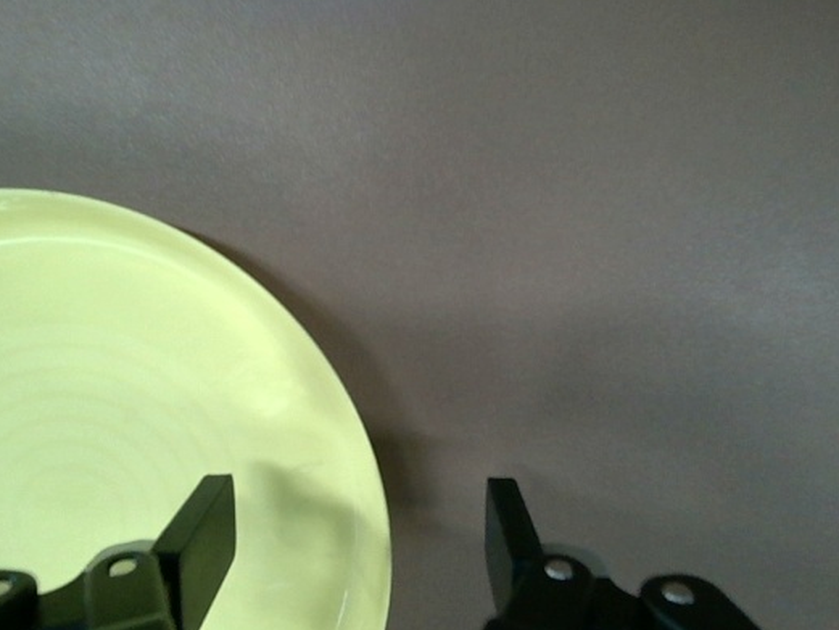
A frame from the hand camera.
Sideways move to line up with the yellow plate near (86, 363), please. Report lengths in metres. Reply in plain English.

Taken left-right from the claw, the yellow plate near (86, 363) is located 0.075 m left.

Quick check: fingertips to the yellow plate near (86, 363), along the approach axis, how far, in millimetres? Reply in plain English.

Depth-wise, along the approach, the yellow plate near (86, 363) lies in front of the fingers by 7 mm.

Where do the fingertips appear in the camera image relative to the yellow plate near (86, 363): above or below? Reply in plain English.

The fingertips appear below the yellow plate near (86, 363) in the camera image.

